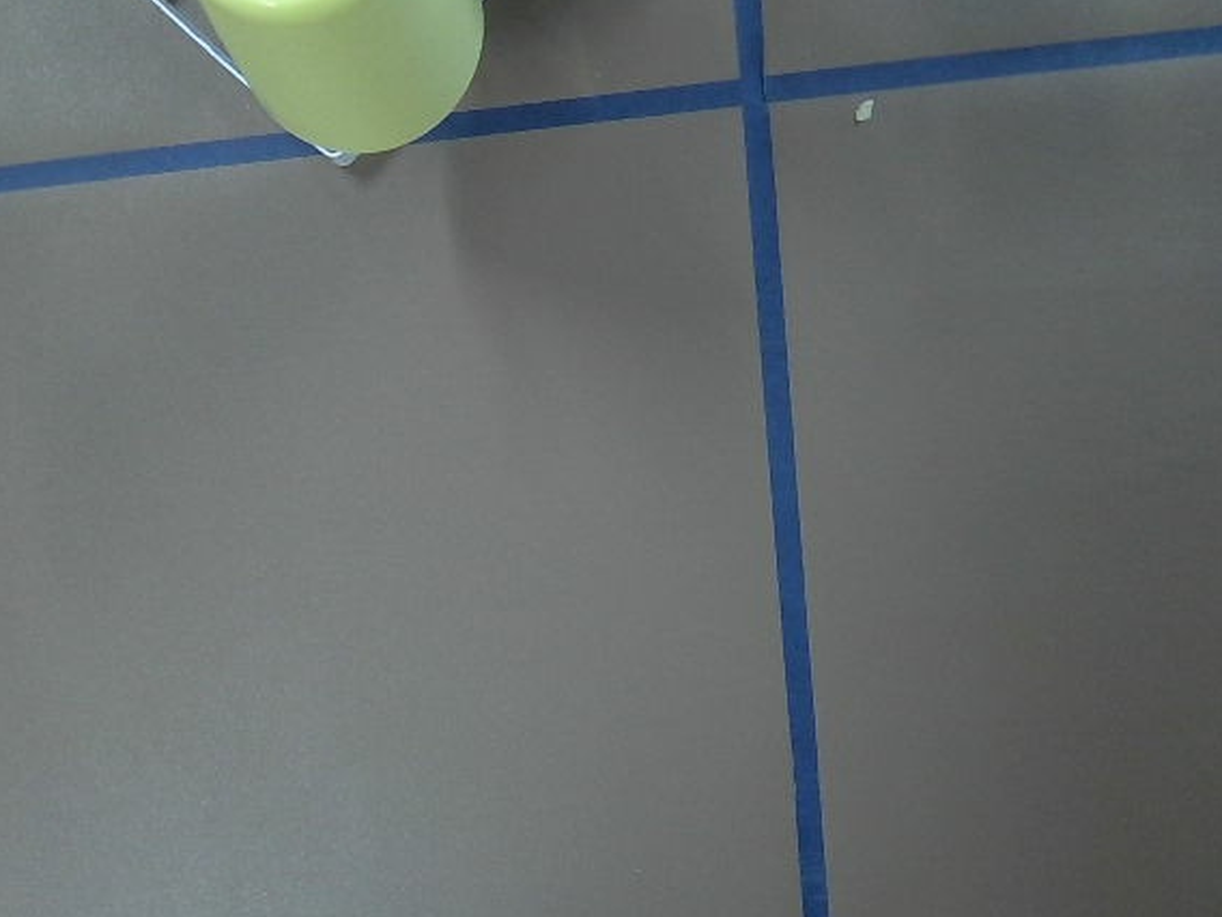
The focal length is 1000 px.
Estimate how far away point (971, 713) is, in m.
0.379
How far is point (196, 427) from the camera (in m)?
0.393
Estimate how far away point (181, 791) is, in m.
0.404
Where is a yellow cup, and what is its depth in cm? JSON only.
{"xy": [358, 61], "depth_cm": 26.2}
